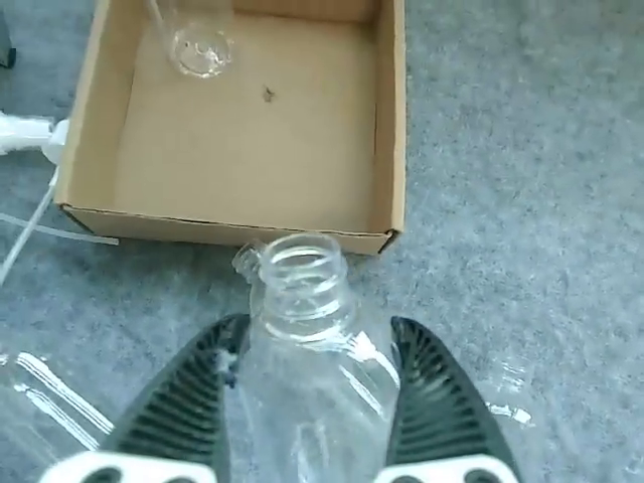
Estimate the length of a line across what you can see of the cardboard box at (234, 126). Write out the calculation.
True size ~ 15.4 cm
Opposite edges: (70, 126), (405, 126)
Size in pixels = 405 - 70 = 335 px
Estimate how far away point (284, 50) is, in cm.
27.6
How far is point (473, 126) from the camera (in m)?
0.275
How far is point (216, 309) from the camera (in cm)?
22.9
